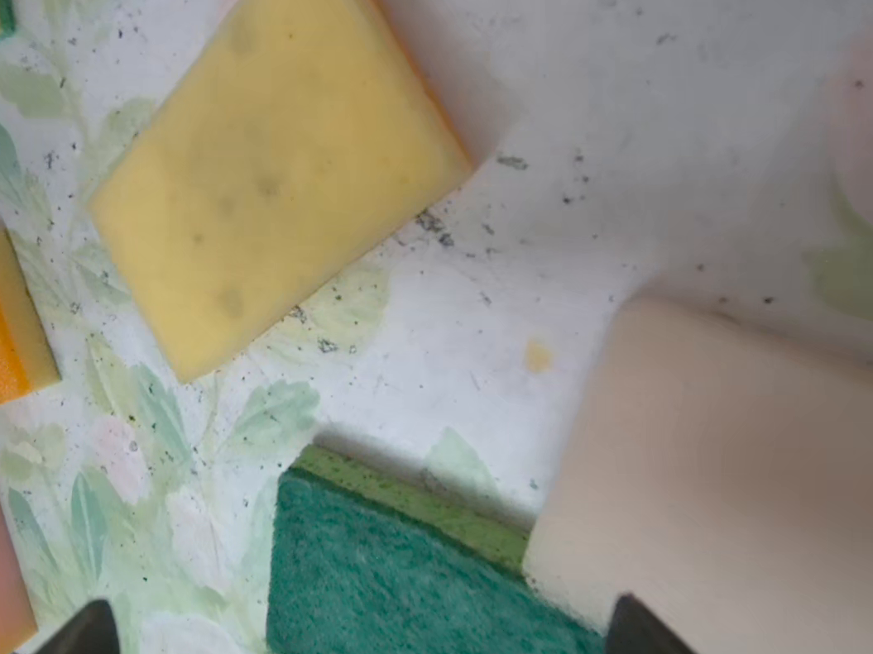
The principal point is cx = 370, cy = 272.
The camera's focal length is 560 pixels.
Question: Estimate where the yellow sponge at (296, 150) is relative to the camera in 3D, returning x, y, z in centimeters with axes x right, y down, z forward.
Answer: -1.7, -4.1, 15.0

